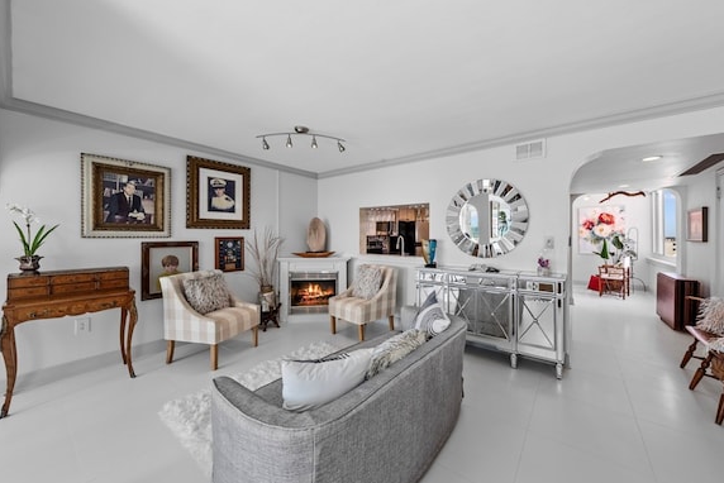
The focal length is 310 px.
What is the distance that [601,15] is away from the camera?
5.04ft

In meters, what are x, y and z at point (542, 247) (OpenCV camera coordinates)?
(1.96, 0.06, 3.18)

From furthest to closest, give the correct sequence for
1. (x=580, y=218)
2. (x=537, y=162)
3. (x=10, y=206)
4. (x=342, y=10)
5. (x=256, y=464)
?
(x=580, y=218) > (x=537, y=162) > (x=10, y=206) > (x=342, y=10) > (x=256, y=464)

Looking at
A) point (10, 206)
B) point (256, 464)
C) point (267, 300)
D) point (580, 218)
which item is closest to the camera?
point (256, 464)

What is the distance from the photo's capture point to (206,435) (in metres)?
2.09

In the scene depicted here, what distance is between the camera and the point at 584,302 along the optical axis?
580 centimetres

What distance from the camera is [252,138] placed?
11.8 feet

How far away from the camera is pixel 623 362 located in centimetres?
303

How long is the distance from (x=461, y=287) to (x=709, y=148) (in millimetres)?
2706

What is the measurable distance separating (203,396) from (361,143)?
299 centimetres

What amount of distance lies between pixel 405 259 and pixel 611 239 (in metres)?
5.88

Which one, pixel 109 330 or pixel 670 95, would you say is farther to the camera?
pixel 109 330

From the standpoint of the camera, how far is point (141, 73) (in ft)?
7.44

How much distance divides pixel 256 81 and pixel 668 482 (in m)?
3.57

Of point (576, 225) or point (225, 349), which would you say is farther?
point (576, 225)

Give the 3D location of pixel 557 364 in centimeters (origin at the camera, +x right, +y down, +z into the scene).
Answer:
(186, 117, 276)

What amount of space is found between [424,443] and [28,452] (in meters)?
2.42

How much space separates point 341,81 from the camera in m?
2.28

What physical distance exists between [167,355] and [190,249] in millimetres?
1238

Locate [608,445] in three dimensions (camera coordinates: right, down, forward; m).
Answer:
(1.58, 1.31, 1.84)

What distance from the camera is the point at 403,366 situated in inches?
59.4

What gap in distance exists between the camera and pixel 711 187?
3.77 metres

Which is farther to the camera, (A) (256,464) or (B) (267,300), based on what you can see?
(B) (267,300)
